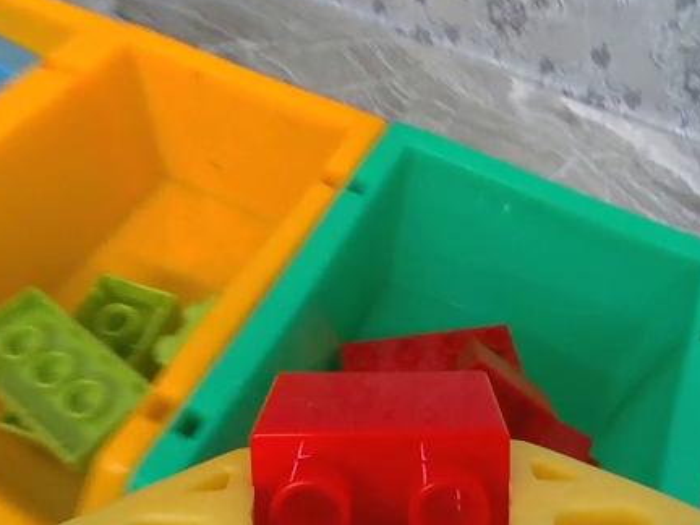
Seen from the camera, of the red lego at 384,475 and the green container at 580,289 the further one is the green container.
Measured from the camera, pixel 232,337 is 17.2 centimetres away.
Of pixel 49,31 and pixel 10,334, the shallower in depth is pixel 10,334.
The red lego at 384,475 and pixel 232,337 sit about 10.8 centimetres from each other.
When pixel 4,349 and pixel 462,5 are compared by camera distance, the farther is pixel 462,5.
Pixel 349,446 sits 7.0 centimetres from the camera.
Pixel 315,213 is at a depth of 19.7 centimetres.
